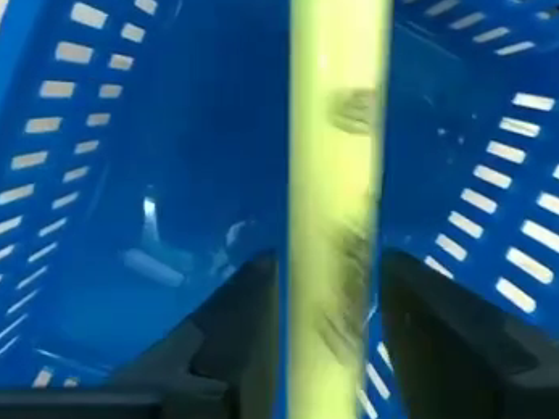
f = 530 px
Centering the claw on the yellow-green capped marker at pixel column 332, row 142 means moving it 0 centimetres to the left and 3 centimetres up.
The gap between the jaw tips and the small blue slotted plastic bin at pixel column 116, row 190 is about 7 centimetres.
